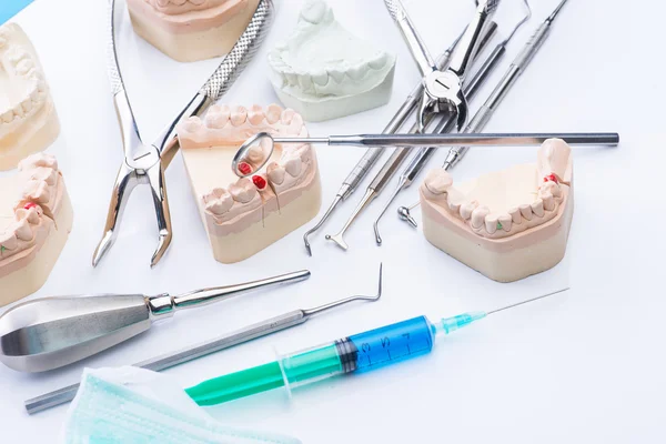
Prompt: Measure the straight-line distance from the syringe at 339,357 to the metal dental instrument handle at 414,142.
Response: 10.6 centimetres

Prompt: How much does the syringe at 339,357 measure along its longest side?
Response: 15.4 centimetres

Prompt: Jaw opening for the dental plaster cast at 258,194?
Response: 6.3 centimetres

